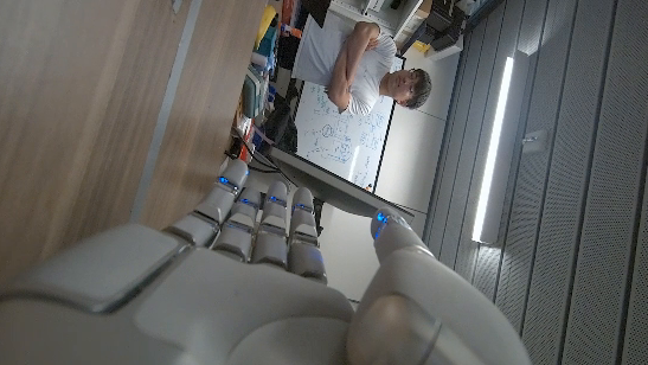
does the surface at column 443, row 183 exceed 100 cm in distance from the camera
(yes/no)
yes
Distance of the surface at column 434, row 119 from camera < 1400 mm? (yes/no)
no
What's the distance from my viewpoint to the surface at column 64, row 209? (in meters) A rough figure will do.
0.15 m from the camera.
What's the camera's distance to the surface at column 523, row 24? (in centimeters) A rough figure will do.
The camera is 207 cm from the surface at column 523, row 24.
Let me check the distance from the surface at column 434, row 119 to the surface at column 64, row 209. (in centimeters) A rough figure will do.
They're about 276 cm apart.
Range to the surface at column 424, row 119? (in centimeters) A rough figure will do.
The depth is 255 cm.
